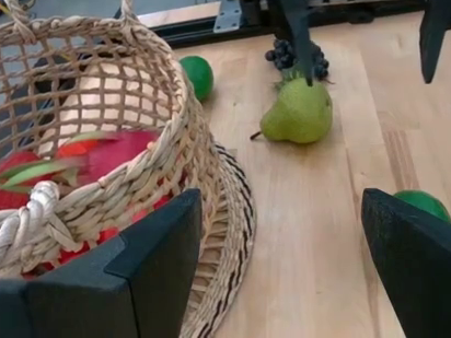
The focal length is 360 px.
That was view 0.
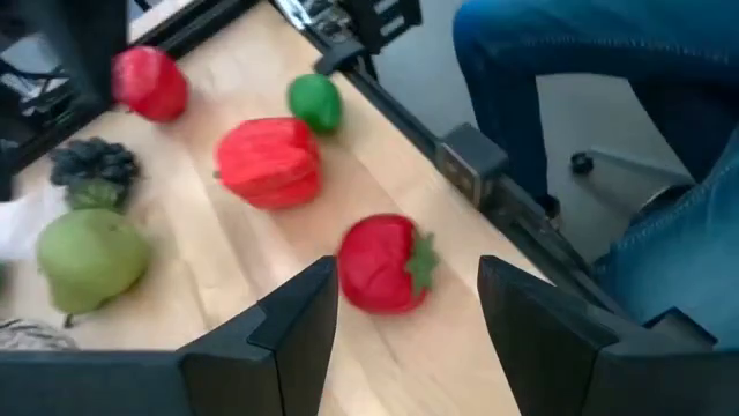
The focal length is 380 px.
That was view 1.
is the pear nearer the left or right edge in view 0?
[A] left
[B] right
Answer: B
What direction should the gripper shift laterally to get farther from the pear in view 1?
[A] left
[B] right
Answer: B
